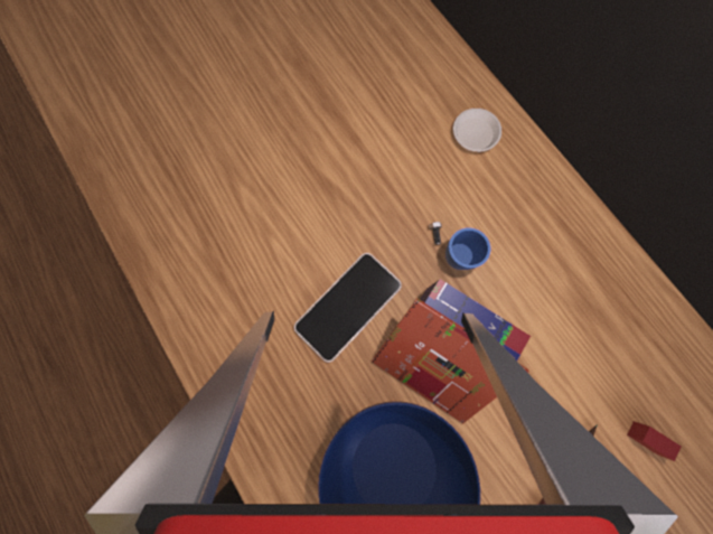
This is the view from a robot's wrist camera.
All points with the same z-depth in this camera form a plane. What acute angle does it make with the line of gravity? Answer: 79°
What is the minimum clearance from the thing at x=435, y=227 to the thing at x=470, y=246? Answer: 0.8cm
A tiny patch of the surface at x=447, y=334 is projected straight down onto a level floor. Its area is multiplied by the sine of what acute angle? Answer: 45°
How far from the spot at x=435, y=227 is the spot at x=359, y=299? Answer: 14.1cm
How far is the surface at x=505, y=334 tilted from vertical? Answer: 90°
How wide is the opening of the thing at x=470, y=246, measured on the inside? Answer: 4.4cm
